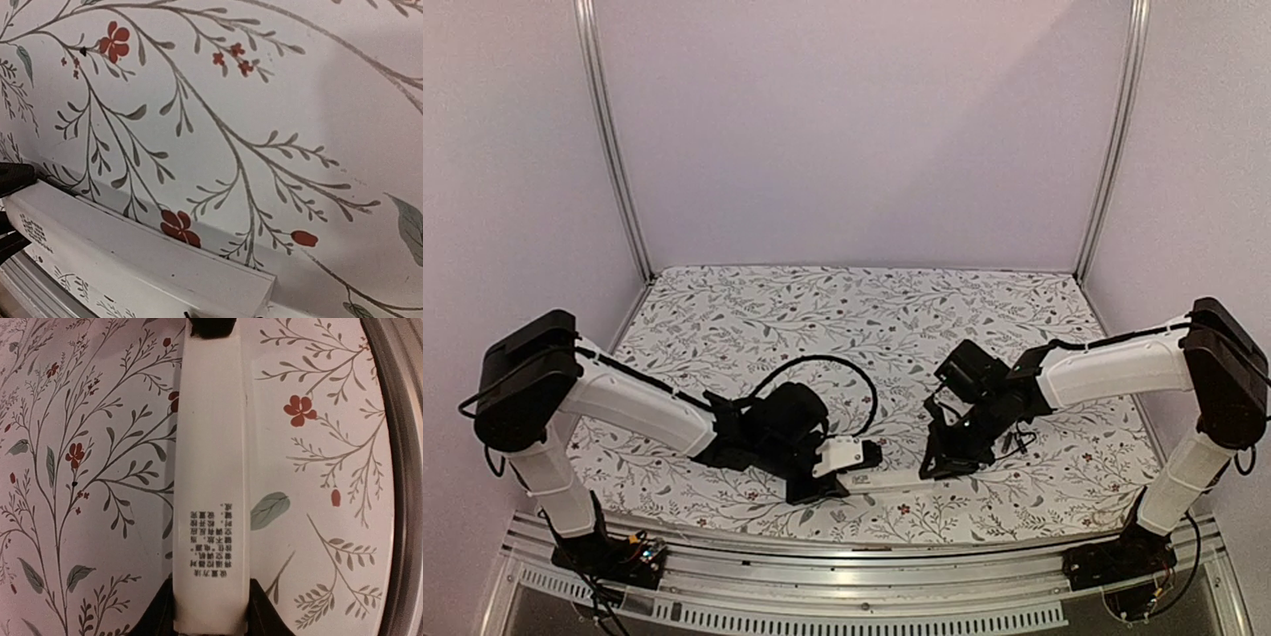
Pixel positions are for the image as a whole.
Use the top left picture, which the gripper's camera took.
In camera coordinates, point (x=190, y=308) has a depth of 0.087 meters.
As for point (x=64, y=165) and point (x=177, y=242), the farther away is point (x=64, y=165).
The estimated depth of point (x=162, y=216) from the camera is 0.114 meters.
